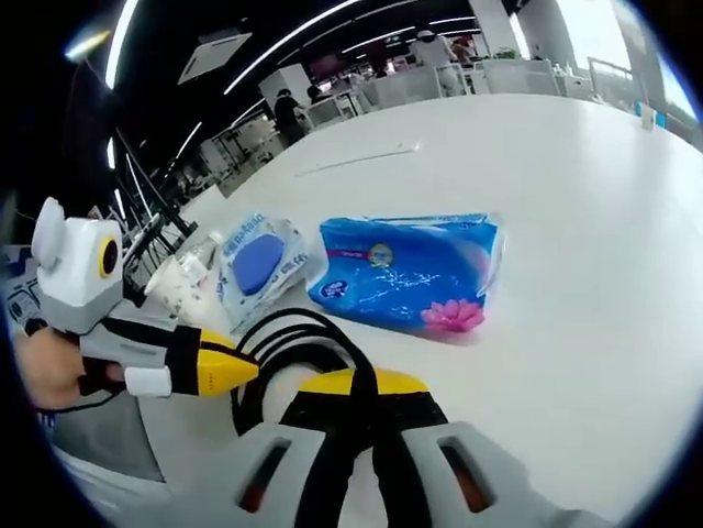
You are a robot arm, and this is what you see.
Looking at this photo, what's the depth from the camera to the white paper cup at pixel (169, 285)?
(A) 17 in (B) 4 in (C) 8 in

(C) 8 in

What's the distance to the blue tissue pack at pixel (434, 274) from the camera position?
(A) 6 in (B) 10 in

(A) 6 in

